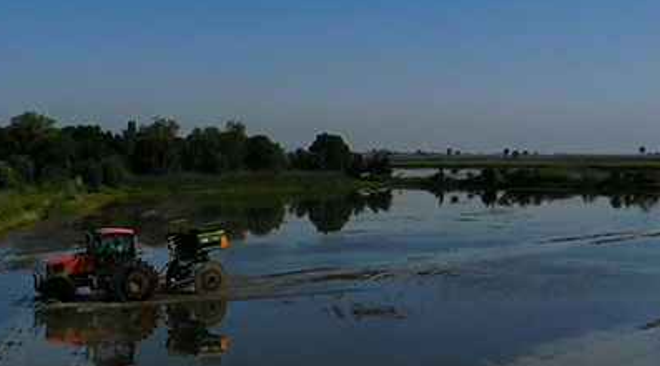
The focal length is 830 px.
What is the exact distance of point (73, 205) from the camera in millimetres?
58016

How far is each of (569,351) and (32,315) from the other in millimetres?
12501

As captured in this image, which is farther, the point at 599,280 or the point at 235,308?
the point at 599,280

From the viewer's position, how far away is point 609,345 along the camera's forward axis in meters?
18.1

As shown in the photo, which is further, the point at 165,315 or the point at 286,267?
the point at 286,267

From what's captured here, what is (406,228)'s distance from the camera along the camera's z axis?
4567 cm

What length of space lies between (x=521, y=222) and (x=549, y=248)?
14.2m

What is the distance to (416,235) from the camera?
41694 millimetres

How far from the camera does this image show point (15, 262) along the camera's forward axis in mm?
29703

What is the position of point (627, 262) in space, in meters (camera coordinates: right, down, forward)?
(11.17, 2.99, 32.35)

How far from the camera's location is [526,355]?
56.0 feet

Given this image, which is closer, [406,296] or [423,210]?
[406,296]

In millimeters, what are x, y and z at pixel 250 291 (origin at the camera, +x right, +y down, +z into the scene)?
(-2307, 3135, 23724)

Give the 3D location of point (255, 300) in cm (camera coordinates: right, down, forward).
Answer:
(-205, 320, 2254)

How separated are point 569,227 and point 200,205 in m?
29.9

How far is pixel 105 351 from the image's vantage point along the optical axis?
16603 mm

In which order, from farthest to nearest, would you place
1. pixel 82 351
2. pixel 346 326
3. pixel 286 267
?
pixel 286 267, pixel 346 326, pixel 82 351

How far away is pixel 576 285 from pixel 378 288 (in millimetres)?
6334

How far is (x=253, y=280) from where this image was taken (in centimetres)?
2597

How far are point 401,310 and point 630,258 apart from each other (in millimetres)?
15319

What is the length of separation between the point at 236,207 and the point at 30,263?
114 feet

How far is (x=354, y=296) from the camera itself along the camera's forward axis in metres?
23.5

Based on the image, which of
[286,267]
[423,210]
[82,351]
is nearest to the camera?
[82,351]
